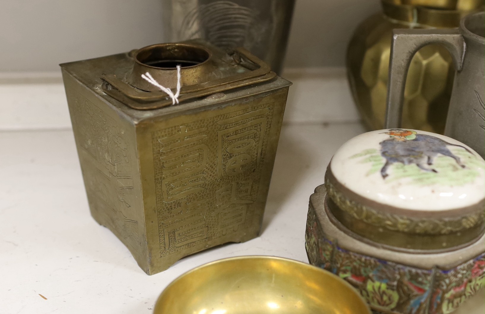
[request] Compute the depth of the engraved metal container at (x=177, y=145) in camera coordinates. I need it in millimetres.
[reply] The range from the camera to the engraved metal container at (x=177, y=145) is 478 millimetres.
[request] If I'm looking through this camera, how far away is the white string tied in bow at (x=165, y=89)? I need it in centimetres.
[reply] Measured from the camera, the white string tied in bow at (x=165, y=89) is 47.1 centimetres away.
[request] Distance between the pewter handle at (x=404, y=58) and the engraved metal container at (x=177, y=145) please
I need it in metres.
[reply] The actual distance between the pewter handle at (x=404, y=58) and the engraved metal container at (x=177, y=145) is close to 0.166 metres.
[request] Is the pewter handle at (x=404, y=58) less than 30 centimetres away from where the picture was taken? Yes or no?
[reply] no
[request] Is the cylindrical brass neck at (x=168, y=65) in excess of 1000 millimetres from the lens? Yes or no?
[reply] no
